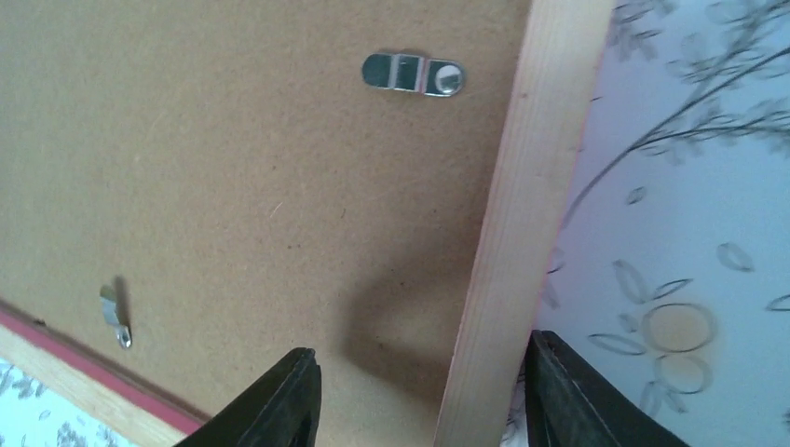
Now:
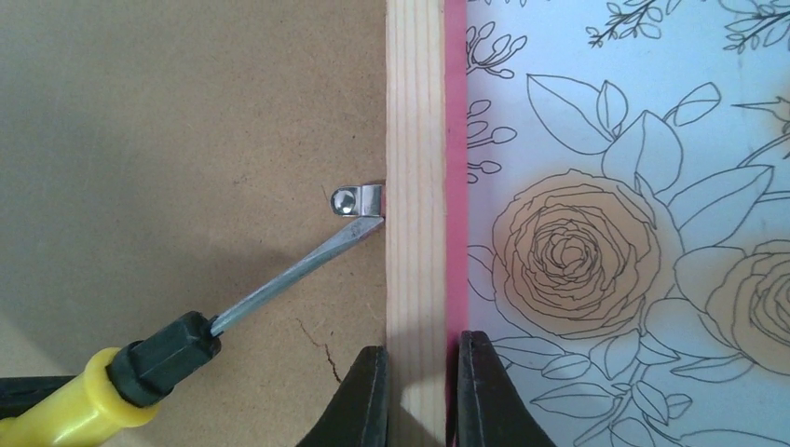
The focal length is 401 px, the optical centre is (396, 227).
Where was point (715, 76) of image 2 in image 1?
out of view
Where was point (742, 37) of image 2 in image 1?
out of view
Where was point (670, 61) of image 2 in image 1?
out of view
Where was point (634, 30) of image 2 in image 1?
out of view
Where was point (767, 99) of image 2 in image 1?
out of view
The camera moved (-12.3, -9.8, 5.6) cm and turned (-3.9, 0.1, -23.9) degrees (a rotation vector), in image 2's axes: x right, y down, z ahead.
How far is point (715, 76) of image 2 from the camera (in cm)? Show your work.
In image 1: out of view, so can't triangulate
Depth ≈ 8.3 cm
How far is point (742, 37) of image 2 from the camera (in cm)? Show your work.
In image 1: out of view, so can't triangulate
Depth ≈ 8.1 cm
